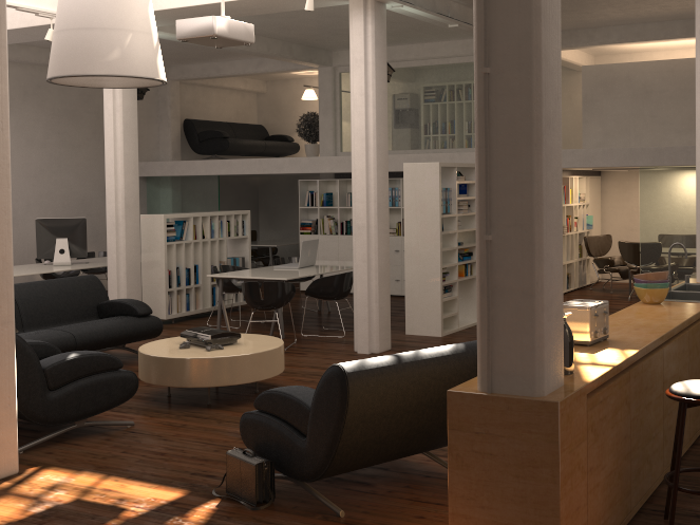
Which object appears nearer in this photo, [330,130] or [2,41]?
[2,41]

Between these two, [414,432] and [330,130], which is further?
[330,130]

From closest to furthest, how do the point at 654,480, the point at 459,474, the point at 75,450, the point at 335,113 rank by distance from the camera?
the point at 459,474 → the point at 654,480 → the point at 75,450 → the point at 335,113

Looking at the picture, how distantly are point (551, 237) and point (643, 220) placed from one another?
1232cm

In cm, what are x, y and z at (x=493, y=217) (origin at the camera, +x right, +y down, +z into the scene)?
(82, -26, 529)

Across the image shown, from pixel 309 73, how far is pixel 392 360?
1883cm

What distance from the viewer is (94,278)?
45.4 feet

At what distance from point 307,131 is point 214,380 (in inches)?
486

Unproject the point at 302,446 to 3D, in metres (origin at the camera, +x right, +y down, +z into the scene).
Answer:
(-0.34, 1.34, 6.96)

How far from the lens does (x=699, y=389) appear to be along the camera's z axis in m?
6.01

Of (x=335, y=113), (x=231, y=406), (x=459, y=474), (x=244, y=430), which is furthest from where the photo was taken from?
(x=335, y=113)

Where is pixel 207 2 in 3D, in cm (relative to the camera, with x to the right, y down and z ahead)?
(-203, -371, 1337)

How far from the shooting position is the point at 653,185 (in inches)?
657

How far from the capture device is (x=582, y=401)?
5472mm

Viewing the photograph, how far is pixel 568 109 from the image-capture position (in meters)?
21.9

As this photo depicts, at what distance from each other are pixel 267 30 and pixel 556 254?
13.4 m

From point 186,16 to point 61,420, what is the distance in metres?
7.62

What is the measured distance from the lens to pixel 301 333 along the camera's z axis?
14948 mm

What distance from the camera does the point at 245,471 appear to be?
7.18 m

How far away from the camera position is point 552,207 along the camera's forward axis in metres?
5.30

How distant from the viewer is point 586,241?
65.6 ft

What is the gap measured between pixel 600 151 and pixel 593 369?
454 inches

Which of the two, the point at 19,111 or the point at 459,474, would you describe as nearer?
the point at 459,474
